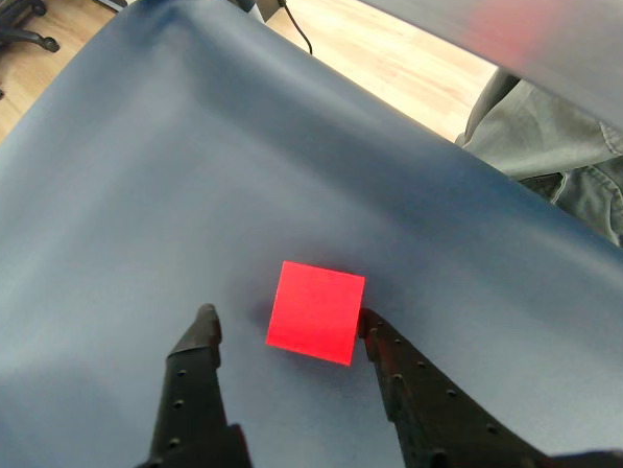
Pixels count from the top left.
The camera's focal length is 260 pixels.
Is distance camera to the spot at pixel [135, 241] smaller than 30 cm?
yes
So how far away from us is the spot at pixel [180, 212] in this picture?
15.6 cm
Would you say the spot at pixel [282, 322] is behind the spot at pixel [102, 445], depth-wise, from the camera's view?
no
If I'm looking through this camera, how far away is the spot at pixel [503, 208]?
13.8 cm
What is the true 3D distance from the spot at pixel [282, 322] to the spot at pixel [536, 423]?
13.4 cm
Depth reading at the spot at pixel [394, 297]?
13.7 cm
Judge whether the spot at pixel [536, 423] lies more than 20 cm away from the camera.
no
